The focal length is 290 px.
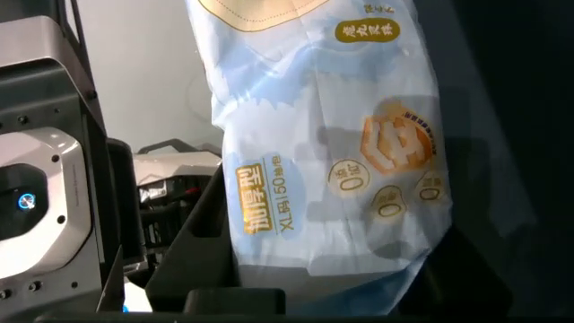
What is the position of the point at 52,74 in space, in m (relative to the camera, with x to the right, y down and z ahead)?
(-0.228, -0.084, 0.287)

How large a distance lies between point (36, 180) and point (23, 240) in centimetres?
5.2

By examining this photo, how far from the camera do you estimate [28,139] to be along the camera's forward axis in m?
0.26

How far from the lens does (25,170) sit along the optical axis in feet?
0.86

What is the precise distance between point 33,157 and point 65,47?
0.12m

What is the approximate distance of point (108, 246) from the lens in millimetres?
288

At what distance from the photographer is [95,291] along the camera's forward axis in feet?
0.88

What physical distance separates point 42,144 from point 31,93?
5.7cm

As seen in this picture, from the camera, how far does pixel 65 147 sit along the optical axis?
27.2 centimetres

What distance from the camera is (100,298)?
0.27 metres

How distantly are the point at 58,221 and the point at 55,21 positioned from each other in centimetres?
19.7

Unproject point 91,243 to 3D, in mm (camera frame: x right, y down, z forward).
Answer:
(-180, 76, 273)

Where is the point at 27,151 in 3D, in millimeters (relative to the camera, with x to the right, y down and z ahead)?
(-230, -9, 262)

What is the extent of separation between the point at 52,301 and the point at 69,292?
14 mm

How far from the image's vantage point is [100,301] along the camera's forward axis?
0.872 feet

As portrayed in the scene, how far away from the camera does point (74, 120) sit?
0.930ft

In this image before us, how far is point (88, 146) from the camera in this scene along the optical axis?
0.938ft

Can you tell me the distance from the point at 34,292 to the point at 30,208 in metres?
0.07
